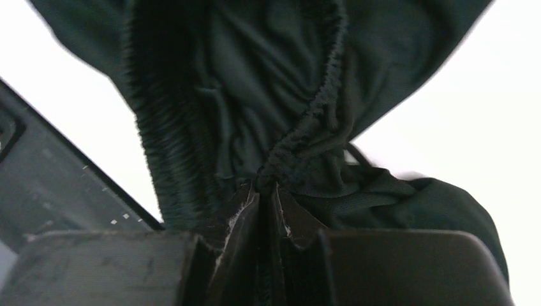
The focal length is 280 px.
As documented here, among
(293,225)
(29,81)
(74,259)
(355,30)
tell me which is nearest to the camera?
(74,259)

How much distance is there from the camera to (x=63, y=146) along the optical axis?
236mm

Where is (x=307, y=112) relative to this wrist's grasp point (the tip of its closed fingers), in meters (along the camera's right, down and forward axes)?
(0.028, -0.044, 0.029)

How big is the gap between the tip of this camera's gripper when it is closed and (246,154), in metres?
0.051

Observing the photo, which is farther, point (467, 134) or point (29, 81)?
point (29, 81)

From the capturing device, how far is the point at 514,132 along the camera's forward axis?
0.184 metres

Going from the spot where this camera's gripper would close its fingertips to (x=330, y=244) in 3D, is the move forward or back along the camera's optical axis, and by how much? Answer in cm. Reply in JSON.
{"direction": "back", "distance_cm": 11.5}

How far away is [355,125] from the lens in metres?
0.190

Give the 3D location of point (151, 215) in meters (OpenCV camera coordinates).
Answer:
(-0.103, 0.057, 0.242)

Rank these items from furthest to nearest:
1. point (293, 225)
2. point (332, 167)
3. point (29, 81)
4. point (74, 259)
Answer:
point (29, 81) > point (332, 167) > point (293, 225) > point (74, 259)

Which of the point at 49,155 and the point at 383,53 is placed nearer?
the point at 383,53

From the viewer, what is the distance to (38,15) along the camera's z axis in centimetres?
20.7

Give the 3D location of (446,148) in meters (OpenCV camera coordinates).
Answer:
(0.126, -0.003, 0.193)

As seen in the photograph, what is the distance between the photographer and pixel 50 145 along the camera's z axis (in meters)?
0.237

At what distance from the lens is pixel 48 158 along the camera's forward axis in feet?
0.788

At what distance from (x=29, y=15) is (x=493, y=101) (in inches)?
13.54

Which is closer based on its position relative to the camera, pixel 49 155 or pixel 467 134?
pixel 467 134

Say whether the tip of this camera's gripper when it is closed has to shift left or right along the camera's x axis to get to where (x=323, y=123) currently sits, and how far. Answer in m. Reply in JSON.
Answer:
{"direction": "right", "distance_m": 0.038}

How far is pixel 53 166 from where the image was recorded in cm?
24.2

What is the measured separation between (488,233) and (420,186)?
0.056 metres

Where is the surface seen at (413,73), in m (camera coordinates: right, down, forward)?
(0.094, -0.050, 0.176)

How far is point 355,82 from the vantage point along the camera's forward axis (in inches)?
6.96

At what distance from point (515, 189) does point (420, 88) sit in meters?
0.100

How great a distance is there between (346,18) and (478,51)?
0.298 ft

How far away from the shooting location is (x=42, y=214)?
0.839ft

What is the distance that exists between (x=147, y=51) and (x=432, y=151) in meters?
0.205

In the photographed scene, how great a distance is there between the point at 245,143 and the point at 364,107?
0.085m
